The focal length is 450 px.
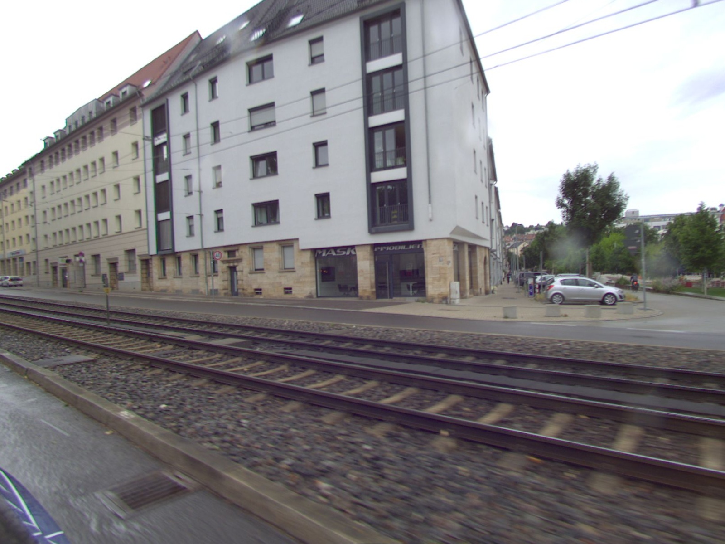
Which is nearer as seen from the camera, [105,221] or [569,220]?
[569,220]

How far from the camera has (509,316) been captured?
16927mm

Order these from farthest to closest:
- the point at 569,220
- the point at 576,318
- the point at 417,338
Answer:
the point at 569,220
the point at 576,318
the point at 417,338

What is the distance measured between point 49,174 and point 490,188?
5147 cm

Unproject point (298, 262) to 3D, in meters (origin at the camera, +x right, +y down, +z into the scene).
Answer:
(-3.96, -0.58, 28.52)

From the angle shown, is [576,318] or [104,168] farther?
[104,168]

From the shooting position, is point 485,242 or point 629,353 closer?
point 629,353

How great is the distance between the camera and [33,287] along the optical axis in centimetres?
6006

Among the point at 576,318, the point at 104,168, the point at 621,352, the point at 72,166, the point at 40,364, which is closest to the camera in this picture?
the point at 40,364

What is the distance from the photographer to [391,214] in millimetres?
25342

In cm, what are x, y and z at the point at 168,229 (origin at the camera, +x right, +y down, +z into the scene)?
(-1572, -339, 3720)

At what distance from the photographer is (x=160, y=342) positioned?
10560 millimetres

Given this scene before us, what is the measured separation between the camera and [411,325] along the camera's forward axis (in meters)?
14.5

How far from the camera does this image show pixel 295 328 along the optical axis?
1417 centimetres

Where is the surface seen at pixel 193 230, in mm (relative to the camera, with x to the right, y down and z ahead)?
(-13179, -3106, 35721)

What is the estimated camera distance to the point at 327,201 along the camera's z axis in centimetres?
3144

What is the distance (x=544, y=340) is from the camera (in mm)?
10153

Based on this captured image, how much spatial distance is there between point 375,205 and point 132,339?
55.0 feet

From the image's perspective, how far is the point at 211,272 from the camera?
33902 millimetres

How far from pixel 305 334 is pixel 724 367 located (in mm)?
9010

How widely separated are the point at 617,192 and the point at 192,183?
2883 centimetres

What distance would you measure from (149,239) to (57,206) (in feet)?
75.8

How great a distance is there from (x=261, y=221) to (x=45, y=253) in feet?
135
